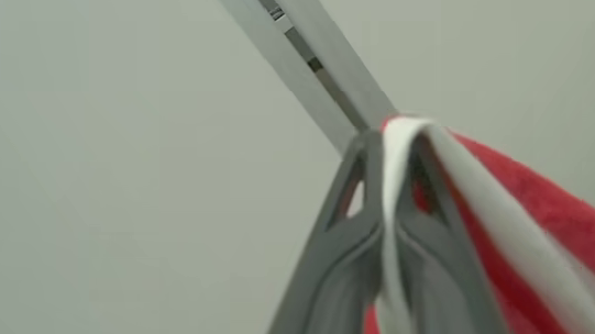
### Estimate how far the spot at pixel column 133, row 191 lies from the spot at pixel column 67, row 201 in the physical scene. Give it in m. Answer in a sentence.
The direct distance between the spot at pixel column 67, row 201 and the spot at pixel column 133, row 191 works out to 0.057 m.

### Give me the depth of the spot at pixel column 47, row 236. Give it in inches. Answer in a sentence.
The z-distance from the camera to the spot at pixel column 47, row 236 is 20.8 in.

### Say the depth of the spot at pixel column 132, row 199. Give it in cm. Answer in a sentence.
From the viewpoint of this photo, the spot at pixel column 132, row 199 is 54.1 cm away.

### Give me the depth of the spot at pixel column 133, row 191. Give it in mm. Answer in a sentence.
The camera is separated from the spot at pixel column 133, row 191 by 540 mm.

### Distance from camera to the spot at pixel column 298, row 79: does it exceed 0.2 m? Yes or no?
yes

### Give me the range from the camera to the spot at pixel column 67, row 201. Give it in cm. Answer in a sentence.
The distance between the lens and the spot at pixel column 67, row 201 is 52.8 cm.

